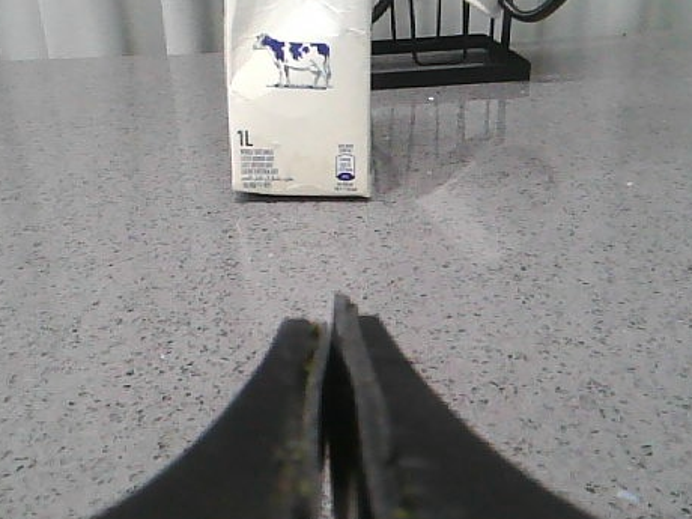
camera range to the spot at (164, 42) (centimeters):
74.8
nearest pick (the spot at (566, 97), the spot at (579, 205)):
spot at (579, 205)
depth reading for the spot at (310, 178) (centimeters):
38.3
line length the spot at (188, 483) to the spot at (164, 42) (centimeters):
74.1
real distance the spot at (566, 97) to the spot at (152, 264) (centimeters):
35.6
